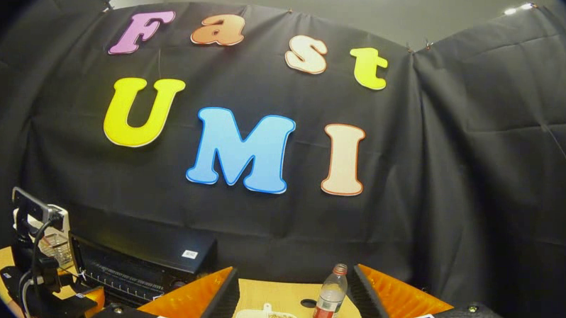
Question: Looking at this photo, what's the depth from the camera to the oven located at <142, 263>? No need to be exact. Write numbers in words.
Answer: Thirty-two centimetres

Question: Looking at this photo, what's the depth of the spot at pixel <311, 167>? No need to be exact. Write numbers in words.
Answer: Seventy-seven centimetres

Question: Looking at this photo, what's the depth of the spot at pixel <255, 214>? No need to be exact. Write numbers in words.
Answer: Seventy centimetres

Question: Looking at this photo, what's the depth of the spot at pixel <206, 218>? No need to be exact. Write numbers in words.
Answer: Sixty-seven centimetres

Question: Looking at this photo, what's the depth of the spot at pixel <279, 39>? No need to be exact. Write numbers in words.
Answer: Eighty-seven centimetres

